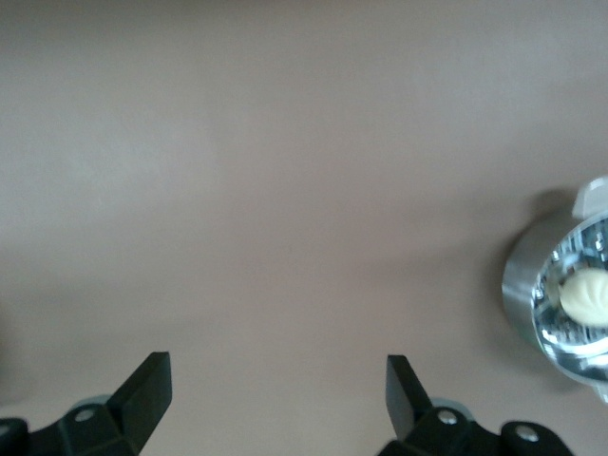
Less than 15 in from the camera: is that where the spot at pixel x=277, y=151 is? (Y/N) N
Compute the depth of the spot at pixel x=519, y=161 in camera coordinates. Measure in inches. about 20.0 in
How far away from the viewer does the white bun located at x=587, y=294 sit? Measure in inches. about 19.7 in
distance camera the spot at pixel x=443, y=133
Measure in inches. about 19.8 in
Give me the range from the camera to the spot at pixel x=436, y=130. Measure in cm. about 50.2 cm
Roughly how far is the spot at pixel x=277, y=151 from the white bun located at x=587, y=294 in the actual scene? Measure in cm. about 46.9 cm
